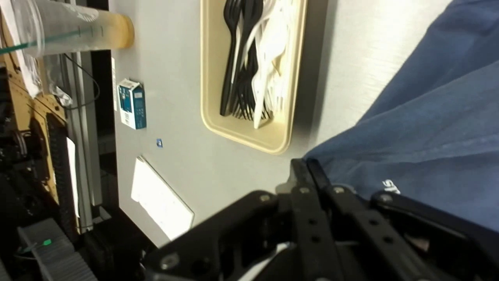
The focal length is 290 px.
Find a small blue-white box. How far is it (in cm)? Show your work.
Position in the image: (132, 103)
Endpoints: (129, 79), (134, 128)
Span in pixels = √((134 - 129)² + (128 - 79)²) = 49 px
Actual span ≈ 10.3 cm
Distance from the camera = focal length · actual span / span in pixels = 290 · 10.3 / 49 = 61.0 cm
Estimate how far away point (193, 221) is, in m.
0.606
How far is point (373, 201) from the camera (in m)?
0.120
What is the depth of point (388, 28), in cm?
28.3
